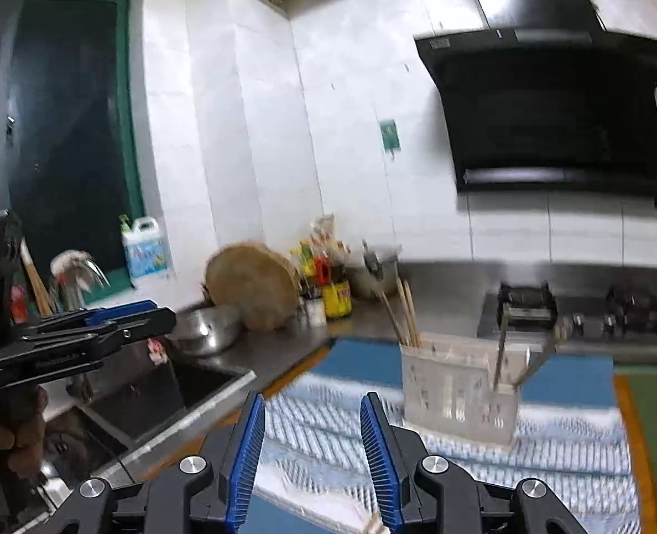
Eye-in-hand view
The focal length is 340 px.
Question: Point <223, 399> vs point <266, 127>: is the first one nearer the camera?
(1) No
(2) Yes
Answer: (2)

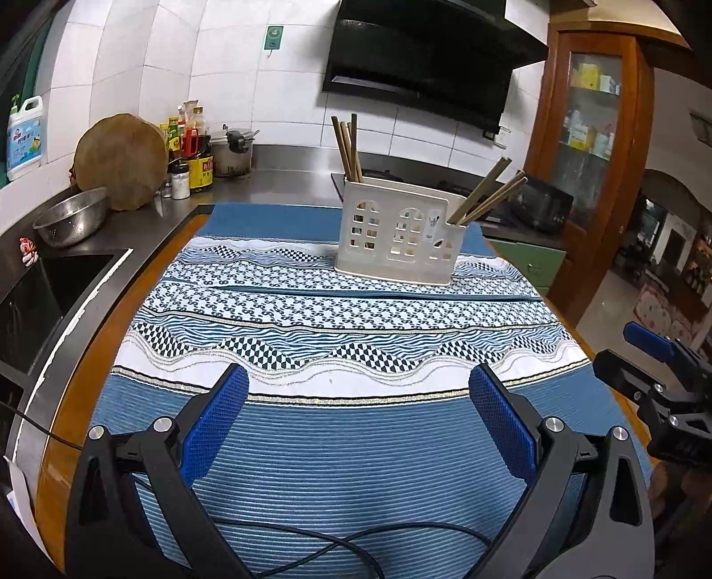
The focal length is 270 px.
Question: Point <474, 177> vs point <310, 496>: is the first one nearer the camera?
(1) No
(2) Yes
Answer: (1)

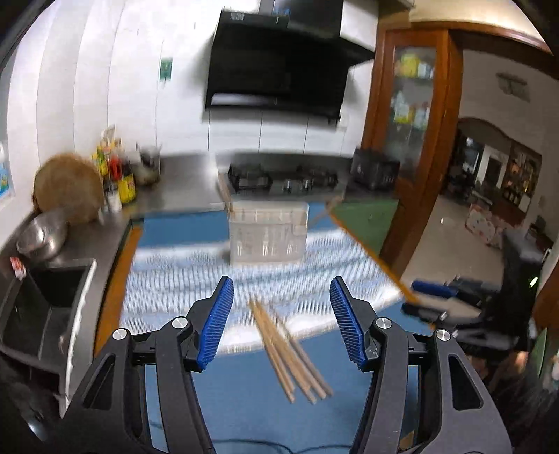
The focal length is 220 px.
Question: Point <181, 114> vs point <306, 254>: is the first one nearer the camera?
(1) No
(2) Yes
Answer: (1)

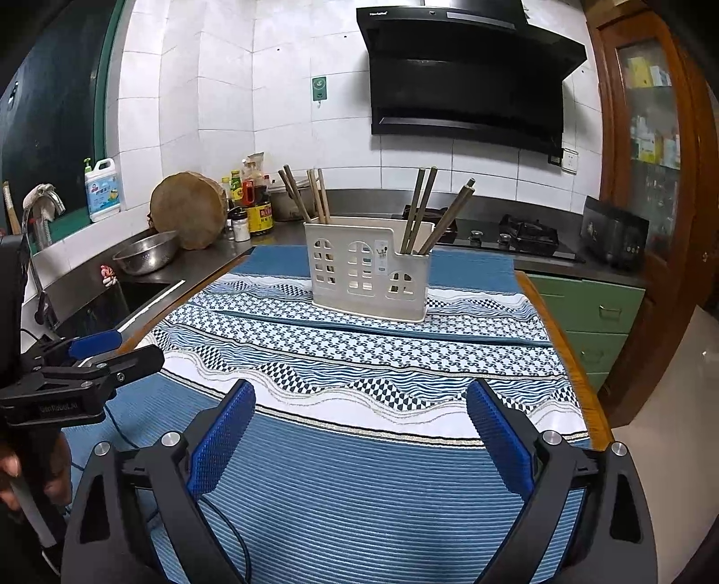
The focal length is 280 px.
Question: Point <447, 129> vs point <407, 369>: is the first one nearer the camera?
(1) No
(2) Yes
Answer: (1)

